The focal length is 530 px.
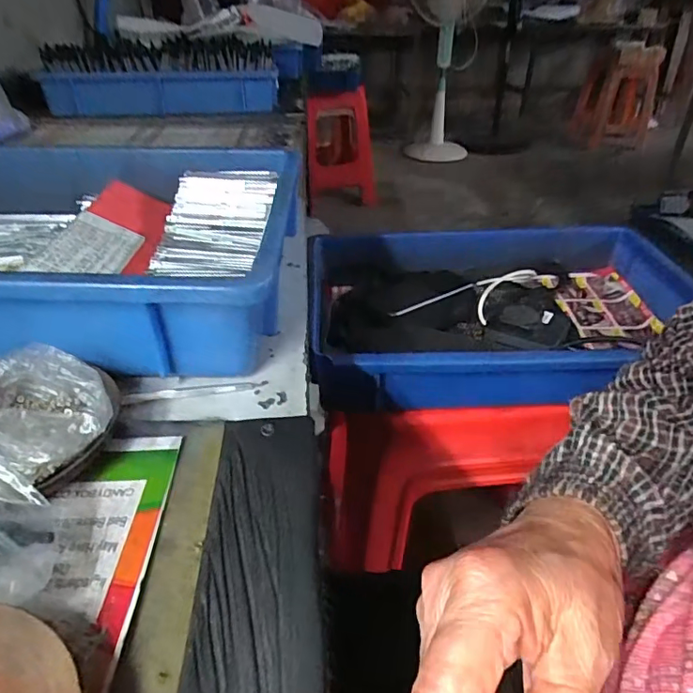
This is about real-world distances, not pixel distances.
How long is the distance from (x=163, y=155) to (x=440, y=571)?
46.4 cm

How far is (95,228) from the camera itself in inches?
17.58

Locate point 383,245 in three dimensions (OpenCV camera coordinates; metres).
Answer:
(0.049, -0.132, 0.696)

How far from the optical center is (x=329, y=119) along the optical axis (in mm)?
2719

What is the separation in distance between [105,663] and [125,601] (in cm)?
2.4

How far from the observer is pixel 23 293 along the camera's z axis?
0.294 m

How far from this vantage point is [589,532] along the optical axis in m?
0.210

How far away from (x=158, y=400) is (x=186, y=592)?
0.131m

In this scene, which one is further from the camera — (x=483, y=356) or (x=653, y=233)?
(x=653, y=233)

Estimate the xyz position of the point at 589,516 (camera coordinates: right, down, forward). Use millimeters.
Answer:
(101, 71, 220)

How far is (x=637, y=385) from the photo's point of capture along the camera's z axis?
12.56 inches

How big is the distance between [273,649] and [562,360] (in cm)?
36.9

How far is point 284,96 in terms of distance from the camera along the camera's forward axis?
114.6cm

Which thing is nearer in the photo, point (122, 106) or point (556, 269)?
point (556, 269)

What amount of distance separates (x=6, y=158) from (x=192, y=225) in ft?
0.782

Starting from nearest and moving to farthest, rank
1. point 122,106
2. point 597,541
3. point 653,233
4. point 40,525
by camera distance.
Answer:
point 597,541
point 40,525
point 122,106
point 653,233

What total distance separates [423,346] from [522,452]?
15.2 cm

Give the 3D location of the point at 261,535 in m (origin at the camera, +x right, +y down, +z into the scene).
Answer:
(-0.038, 0.085, 0.238)

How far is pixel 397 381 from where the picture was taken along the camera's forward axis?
48.6 cm

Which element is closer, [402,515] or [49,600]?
[49,600]

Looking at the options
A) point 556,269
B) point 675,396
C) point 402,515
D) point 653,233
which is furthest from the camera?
point 653,233

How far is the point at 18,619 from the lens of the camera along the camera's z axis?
19.6 centimetres

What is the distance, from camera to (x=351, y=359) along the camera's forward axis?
1.542ft
